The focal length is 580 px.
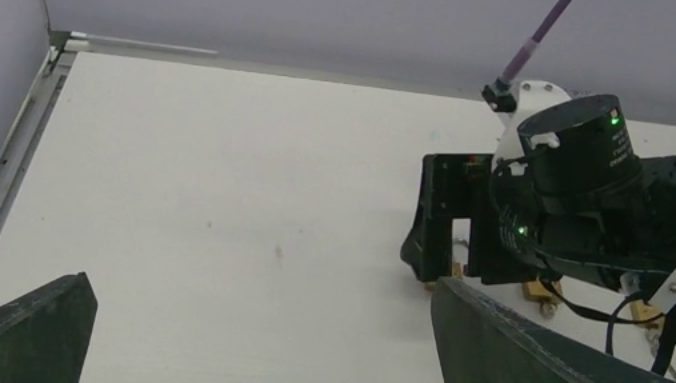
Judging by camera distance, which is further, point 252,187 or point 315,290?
point 252,187

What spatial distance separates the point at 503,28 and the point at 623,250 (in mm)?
457

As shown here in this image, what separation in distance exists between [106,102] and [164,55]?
0.118 m

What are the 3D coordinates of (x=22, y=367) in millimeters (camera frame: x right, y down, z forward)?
(-60, 33, 102)

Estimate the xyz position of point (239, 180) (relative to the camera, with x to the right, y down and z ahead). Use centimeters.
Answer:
(-10.5, -1.1, 60.6)

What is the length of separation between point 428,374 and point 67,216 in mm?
367

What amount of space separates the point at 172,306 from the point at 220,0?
1.269 feet

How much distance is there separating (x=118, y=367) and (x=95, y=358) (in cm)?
2.1

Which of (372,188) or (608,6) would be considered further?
(608,6)

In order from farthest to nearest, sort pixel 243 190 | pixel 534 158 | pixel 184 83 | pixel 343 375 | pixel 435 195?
pixel 184 83 → pixel 243 190 → pixel 343 375 → pixel 435 195 → pixel 534 158

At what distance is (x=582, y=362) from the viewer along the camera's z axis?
9.2 centimetres

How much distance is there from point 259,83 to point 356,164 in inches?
6.54

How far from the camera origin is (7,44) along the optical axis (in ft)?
1.964

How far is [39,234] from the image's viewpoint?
0.516 meters

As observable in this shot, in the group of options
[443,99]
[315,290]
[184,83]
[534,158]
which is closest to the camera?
[534,158]

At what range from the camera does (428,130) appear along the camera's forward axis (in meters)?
0.713

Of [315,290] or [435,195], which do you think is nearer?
[435,195]

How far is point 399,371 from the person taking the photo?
50.3 cm

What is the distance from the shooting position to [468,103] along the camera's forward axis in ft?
2.495

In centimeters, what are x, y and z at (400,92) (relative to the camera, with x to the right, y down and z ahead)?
(7.7, -12.4, 74.9)

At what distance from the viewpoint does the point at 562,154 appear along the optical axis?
339mm

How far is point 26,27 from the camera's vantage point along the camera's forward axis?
643 millimetres

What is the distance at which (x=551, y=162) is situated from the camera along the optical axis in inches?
13.57
